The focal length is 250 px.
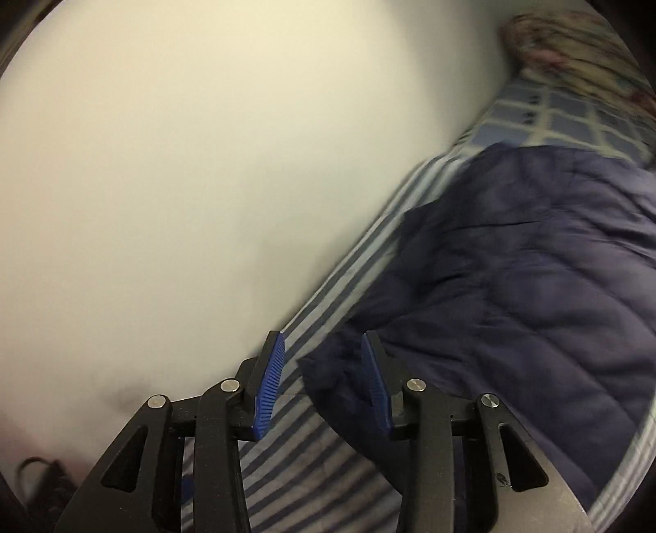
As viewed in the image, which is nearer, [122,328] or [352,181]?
[122,328]

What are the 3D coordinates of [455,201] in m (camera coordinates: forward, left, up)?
(0.277, -0.166, 0.089)

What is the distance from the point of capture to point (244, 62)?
7.98 inches

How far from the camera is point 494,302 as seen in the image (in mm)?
194

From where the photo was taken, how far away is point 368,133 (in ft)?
1.149

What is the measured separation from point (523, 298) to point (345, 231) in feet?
0.924

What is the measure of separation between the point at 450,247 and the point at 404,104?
30.2 cm

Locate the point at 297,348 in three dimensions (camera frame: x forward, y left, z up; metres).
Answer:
(0.283, 0.029, -0.089)

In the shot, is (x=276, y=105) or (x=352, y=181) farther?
(x=352, y=181)

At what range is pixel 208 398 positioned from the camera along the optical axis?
2.66 inches

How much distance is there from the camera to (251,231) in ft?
1.005

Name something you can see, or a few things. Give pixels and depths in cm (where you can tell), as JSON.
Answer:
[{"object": "checked pillow", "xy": [574, 119]}, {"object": "jacket", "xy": [512, 279], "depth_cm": 19.4}]

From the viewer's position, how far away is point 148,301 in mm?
251

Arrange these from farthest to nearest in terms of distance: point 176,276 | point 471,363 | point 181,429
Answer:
point 176,276 → point 471,363 → point 181,429

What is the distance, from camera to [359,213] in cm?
40.4

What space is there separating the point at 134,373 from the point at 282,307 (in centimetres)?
25.4

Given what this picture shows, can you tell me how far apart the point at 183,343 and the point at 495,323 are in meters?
0.368

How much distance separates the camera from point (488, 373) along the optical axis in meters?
0.160
